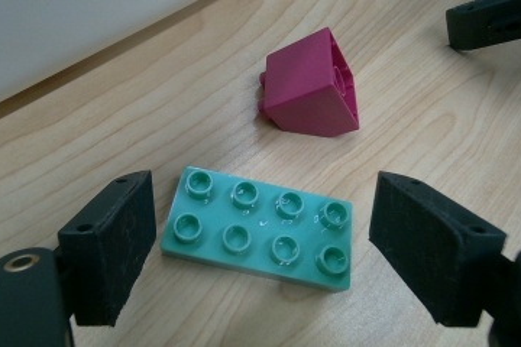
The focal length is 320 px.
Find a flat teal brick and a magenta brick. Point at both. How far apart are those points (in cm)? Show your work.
Flat teal brick: at (261, 229), depth ≈ 10.7 cm
Magenta brick: at (313, 87), depth ≈ 11.6 cm
Gap across the image ≈ 5.5 cm
Depth gap = 11.6 - 10.7 = 0.9 cm
Distance = sqrt(gap across the image^2 + depth gap^2) = sqrt(5.5^2 + 0.9^2) = 5.6 cm
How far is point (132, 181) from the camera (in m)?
0.087
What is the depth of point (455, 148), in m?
0.145
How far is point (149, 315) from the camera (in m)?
0.100
